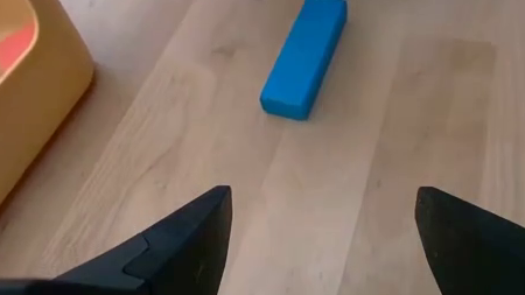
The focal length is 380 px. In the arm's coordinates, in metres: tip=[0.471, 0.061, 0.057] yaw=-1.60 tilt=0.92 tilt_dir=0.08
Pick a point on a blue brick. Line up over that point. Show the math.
Blue brick: pixel (305, 40)
Going straight down, the gripper lands at: (332, 264)
Gap right in the image ≈ -0.007 m
Gap up in the image ≈ 0.113 m
Image right, in the arm's axes = (cos(yaw), sin(yaw)) = (cos(-1.60), sin(-1.60)) = (-0.029, -1.000)
Image up, in the arm's axes = (-sin(yaw), cos(yaw)) = (1.000, -0.029)
Move = gap right · image right + gap up · image up = -0.007 · (-0.029, -1.000) + 0.113 · (1.000, -0.029) = (0.113, 0.004) m
Goal = tip + move = (0.471, 0.061) + (0.113, 0.004) = (0.584, 0.065) m
Length of the move = √(0.113² + 0.004²) = 0.113 m
Lined up to begin with (within 0.02 m)? 0.113 ≥ 0.02, so no
